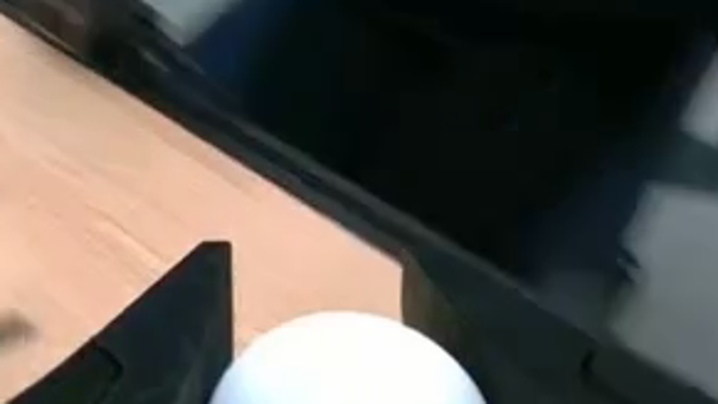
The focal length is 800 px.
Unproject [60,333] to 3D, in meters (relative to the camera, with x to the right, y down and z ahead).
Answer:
(-0.107, 0.047, 0.277)

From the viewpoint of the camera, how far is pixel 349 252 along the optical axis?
0.313m

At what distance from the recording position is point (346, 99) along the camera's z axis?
0.720 metres

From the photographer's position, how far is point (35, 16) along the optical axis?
0.372 m

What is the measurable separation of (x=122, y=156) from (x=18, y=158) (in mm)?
46

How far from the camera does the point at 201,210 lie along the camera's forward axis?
32.1 centimetres

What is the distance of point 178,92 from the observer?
360mm

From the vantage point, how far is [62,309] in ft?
0.933

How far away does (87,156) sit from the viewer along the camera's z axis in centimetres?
33.6

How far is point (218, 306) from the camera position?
0.281ft

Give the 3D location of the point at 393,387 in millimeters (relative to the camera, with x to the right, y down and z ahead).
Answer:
(3, 18, 80)

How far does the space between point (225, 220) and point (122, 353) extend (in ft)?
0.820

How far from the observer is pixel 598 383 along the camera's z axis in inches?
2.78

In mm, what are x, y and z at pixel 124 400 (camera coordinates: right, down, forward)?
(-19, 16, 64)
